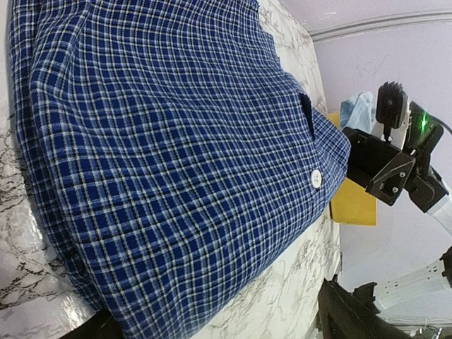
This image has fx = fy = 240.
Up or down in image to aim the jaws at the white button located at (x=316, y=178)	up
